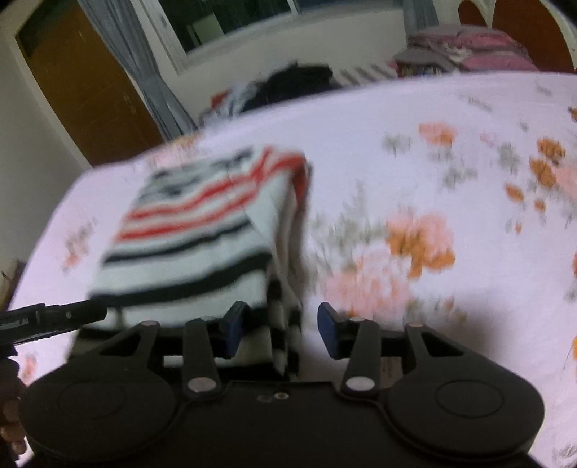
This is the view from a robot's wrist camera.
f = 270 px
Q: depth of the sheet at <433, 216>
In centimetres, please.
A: About 19.7 centimetres.
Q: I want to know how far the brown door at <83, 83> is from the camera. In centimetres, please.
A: Looks like 134.4 centimetres.
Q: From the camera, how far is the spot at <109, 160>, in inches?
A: The camera is 74.3 inches from the spot at <109, 160>.
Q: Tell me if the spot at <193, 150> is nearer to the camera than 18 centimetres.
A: no
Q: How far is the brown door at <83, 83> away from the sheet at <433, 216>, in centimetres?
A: They're about 235.9 centimetres apart.
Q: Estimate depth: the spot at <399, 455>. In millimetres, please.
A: The spot at <399, 455> sits about 35 millimetres away.
